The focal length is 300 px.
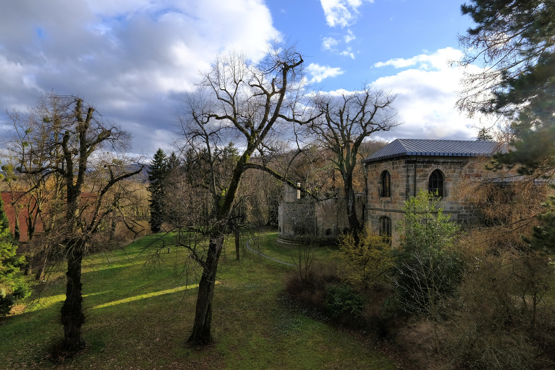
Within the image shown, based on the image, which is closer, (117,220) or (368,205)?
(117,220)

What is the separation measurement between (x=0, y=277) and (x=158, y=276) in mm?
8201

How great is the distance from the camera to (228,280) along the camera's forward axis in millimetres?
17358

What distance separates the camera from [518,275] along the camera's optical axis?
28.1 feet

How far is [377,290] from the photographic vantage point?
13887mm

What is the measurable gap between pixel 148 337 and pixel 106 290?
23.3 feet

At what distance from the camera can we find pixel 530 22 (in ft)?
22.6

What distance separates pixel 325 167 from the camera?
2389cm

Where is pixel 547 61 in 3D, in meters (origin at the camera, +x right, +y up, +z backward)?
(5.11, 2.37, -6.49)

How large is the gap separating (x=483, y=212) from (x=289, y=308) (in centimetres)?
1169

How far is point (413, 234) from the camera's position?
39.6ft

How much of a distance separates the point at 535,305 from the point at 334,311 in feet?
20.7

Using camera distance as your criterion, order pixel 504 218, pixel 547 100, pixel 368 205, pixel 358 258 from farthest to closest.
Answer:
pixel 368 205
pixel 504 218
pixel 358 258
pixel 547 100

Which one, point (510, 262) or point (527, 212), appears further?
point (527, 212)

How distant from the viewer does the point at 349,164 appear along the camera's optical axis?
67.5 ft

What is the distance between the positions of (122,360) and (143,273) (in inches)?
415

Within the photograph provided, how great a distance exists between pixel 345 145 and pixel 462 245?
430 inches

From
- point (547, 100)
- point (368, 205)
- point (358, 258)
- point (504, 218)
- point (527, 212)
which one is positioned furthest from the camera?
point (368, 205)

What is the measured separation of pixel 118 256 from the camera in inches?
916

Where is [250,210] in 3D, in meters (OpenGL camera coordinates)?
(-1.57, -1.37, -16.10)

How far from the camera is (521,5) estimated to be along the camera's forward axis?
7.12 m

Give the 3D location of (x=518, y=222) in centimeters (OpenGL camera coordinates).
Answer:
(622, -99, -868)

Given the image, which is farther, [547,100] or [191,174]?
[191,174]
